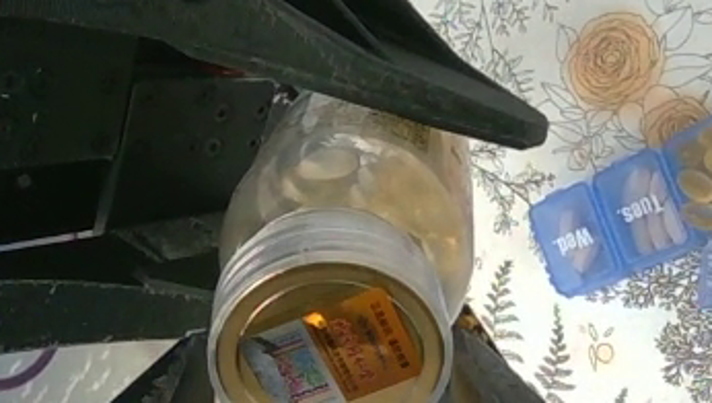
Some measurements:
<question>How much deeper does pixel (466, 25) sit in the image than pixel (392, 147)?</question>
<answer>232 mm</answer>
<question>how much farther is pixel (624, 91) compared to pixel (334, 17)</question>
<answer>158 mm</answer>
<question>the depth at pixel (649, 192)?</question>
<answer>322 mm</answer>
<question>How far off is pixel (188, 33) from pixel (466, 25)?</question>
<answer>249 mm</answer>
